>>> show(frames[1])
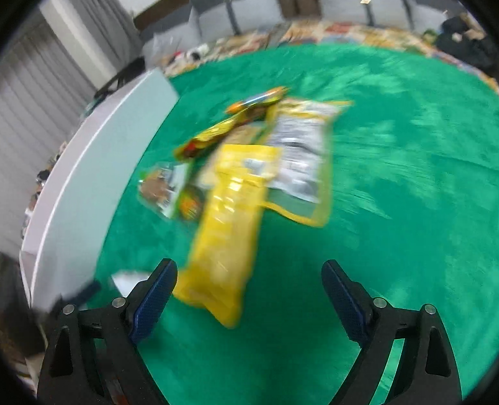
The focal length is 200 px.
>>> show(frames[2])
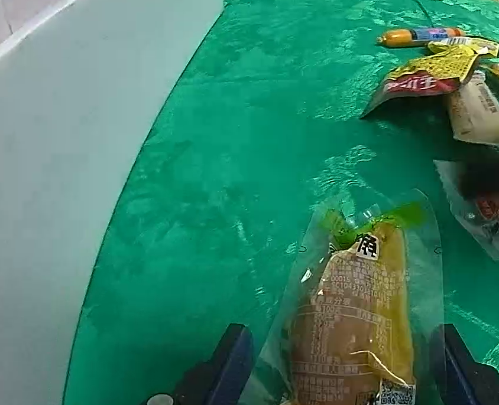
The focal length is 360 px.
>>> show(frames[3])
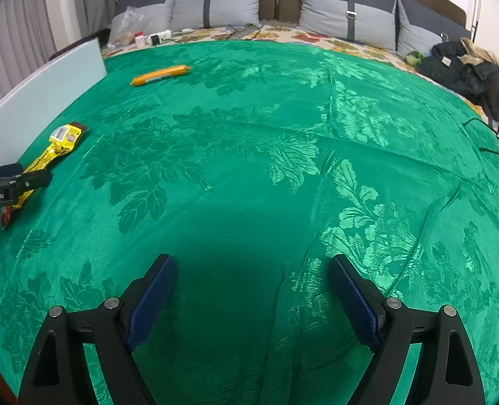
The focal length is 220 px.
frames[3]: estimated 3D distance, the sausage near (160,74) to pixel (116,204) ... 24 centimeters
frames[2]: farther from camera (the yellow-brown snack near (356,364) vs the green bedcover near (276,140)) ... the green bedcover
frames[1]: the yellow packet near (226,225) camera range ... 16 centimeters
